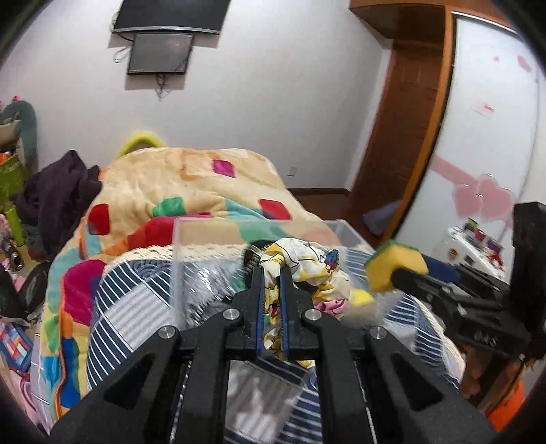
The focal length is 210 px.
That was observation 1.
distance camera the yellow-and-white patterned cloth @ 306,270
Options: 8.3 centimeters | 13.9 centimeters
13.9 centimeters
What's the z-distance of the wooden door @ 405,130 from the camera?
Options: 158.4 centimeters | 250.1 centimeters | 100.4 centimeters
158.4 centimeters
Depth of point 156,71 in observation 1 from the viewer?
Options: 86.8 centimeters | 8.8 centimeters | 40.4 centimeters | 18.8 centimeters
86.8 centimeters
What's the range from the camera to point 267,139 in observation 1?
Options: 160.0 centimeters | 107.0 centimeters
160.0 centimeters
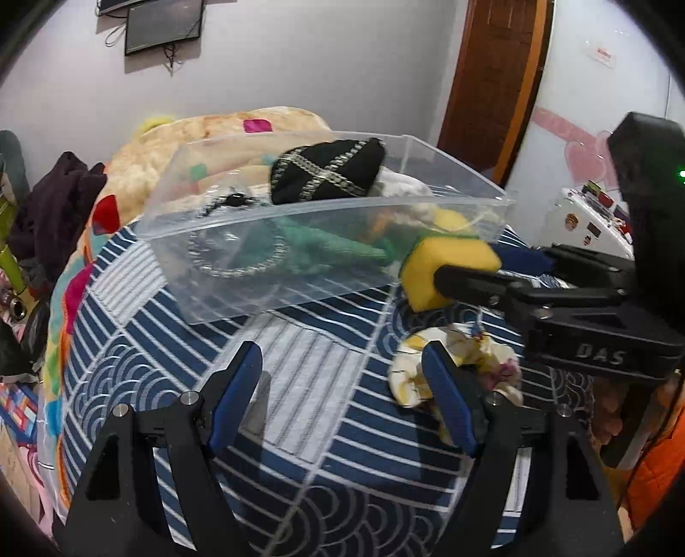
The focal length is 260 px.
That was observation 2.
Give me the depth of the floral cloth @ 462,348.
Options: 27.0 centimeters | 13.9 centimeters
13.9 centimeters
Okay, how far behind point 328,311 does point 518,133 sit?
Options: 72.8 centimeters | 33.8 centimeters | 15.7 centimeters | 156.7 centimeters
72.8 centimeters
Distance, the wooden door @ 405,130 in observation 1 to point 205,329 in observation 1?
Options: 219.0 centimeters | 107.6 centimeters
219.0 centimeters
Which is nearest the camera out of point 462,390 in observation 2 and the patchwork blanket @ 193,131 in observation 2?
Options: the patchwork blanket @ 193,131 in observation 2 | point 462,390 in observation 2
point 462,390 in observation 2
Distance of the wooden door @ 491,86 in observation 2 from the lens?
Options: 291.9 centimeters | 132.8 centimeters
132.8 centimeters
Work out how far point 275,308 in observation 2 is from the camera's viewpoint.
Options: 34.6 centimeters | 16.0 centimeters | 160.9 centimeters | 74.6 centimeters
16.0 centimeters
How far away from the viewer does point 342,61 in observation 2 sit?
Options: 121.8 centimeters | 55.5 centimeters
121.8 centimeters
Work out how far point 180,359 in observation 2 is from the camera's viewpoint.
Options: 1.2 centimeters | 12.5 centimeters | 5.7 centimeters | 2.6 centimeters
12.5 centimeters
